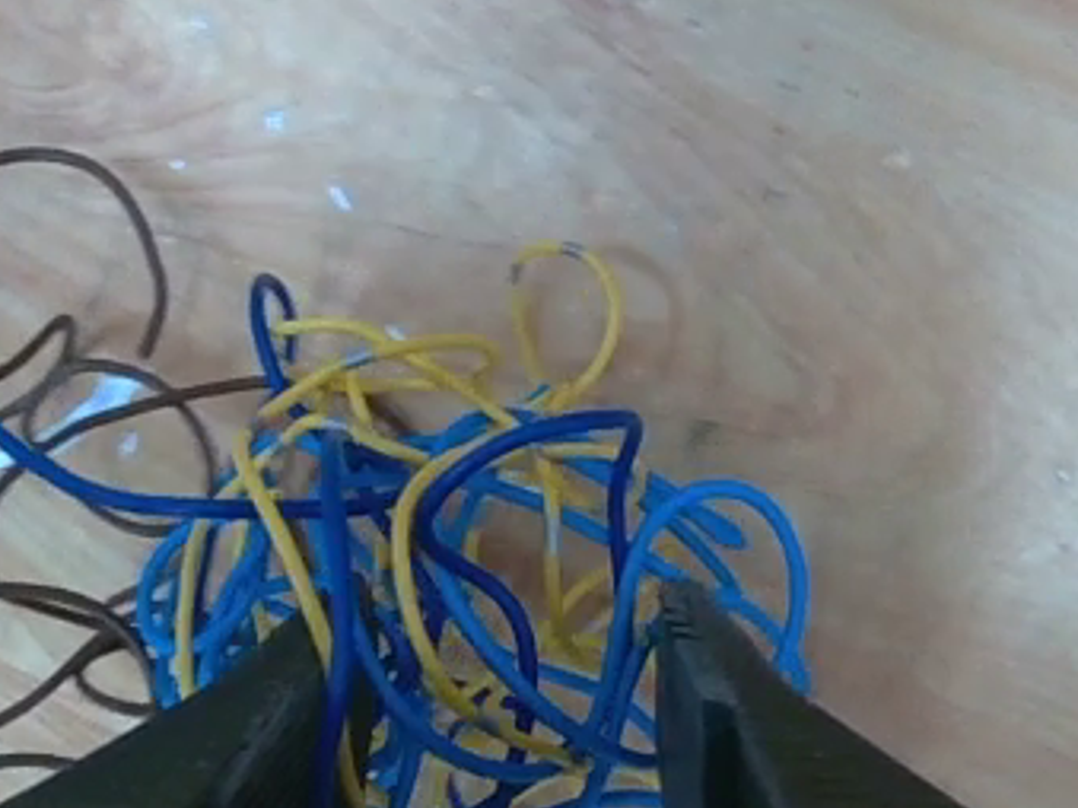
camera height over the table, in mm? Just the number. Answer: 177
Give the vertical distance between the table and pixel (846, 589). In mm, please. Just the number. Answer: 0
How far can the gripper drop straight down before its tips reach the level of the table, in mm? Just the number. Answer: 39
